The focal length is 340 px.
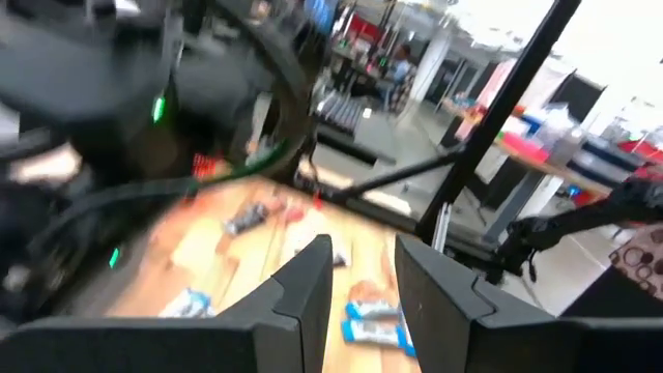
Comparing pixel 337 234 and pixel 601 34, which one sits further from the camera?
pixel 601 34

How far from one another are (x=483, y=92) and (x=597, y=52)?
1.142 metres

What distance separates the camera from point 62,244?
6.39 inches

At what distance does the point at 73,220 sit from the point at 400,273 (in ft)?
0.541

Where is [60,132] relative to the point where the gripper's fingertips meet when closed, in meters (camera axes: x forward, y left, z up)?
(0.033, 0.128, 0.044)

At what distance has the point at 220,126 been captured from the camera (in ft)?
0.723

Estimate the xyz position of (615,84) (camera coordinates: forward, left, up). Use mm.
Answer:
(3371, -2856, 1069)

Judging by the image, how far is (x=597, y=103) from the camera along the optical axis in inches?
114.48

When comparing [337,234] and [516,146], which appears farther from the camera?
[516,146]

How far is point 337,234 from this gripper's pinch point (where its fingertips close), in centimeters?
56.3

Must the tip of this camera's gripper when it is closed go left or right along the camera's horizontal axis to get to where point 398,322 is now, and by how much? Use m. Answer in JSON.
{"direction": "right", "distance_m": 0.088}

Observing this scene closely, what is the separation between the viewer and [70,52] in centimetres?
14.6

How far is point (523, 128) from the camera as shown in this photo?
2231 millimetres

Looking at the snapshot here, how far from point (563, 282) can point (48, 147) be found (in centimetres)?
367.7

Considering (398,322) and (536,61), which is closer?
(398,322)

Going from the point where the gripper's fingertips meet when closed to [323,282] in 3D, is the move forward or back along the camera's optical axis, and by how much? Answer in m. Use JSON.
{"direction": "back", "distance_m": 0.030}

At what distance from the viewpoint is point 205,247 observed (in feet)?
1.622

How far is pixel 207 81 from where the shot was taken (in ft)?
0.821

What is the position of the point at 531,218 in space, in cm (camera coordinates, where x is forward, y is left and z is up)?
(78.3, -46.4, -6.7)

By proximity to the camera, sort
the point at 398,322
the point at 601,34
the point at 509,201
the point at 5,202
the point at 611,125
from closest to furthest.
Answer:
the point at 5,202 → the point at 398,322 → the point at 509,201 → the point at 611,125 → the point at 601,34

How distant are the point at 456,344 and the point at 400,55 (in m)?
4.982

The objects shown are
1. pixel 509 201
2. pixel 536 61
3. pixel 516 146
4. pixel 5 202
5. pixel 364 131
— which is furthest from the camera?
pixel 509 201

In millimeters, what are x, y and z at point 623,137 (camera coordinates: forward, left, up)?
(3138, -2728, 496)

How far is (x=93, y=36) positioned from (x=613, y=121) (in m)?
4.163

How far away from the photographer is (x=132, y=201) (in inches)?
7.50

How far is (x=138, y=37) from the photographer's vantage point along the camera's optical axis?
164mm

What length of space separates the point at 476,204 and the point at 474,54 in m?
2.210
